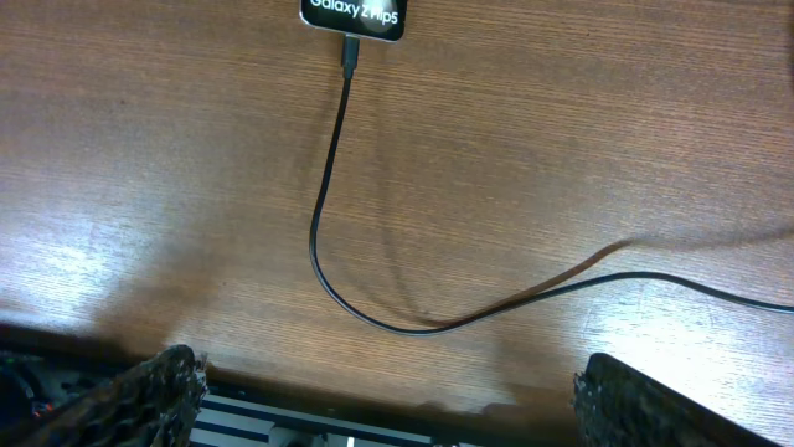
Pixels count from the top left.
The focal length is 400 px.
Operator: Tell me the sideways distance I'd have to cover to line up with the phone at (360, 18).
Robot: From here, 0.9 in left.
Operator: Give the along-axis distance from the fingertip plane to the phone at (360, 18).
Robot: I'd say 8.7 in.
